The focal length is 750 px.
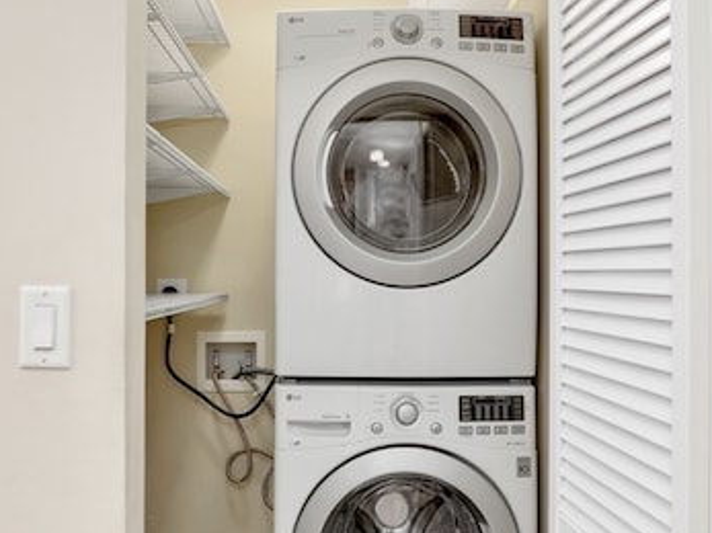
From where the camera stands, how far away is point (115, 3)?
1134 mm

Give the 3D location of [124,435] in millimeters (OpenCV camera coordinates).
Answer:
(-353, 257, 1136)

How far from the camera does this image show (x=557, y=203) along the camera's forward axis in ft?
3.87

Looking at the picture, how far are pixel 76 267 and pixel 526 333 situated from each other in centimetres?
103

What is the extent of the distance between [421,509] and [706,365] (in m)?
1.15

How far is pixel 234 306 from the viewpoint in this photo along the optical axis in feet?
8.45

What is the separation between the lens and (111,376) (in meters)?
1.14

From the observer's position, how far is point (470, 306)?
68.2 inches

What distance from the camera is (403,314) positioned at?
1730 mm

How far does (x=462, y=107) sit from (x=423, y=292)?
440 mm

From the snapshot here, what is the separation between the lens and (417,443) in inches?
67.8

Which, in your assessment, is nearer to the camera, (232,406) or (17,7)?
(17,7)

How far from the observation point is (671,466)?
2.66 ft

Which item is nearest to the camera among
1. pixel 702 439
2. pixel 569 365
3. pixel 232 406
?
pixel 702 439

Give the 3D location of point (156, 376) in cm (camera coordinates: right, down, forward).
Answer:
(-68, 37, 255)

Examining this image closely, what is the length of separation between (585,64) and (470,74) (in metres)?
0.70

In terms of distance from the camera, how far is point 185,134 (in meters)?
2.59

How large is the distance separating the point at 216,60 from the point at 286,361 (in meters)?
1.30

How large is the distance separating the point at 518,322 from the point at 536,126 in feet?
1.54

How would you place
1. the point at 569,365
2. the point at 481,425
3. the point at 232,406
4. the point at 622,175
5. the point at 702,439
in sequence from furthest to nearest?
1. the point at 232,406
2. the point at 481,425
3. the point at 569,365
4. the point at 622,175
5. the point at 702,439

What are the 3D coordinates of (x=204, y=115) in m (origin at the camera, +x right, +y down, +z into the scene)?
(-0.52, -0.51, 2.54)

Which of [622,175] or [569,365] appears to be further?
[569,365]

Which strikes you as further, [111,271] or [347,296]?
[347,296]
